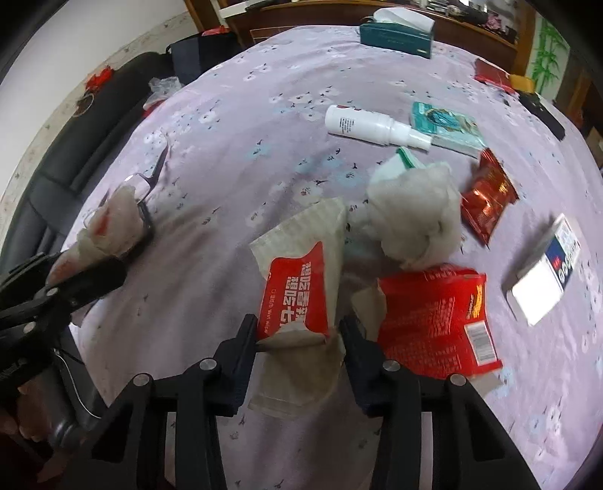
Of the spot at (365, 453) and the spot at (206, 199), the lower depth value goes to the spot at (365, 453).
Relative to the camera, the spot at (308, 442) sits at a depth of 11.1 cm.
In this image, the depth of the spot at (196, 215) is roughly 19.4 cm.
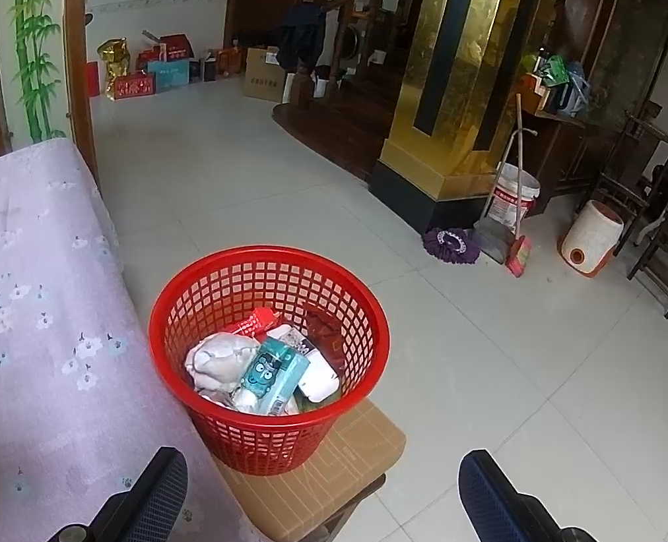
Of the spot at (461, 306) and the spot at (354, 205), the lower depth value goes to the spot at (461, 306).
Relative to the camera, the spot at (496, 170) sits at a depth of 203.3 cm.
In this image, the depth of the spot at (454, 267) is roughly 186.6 cm.
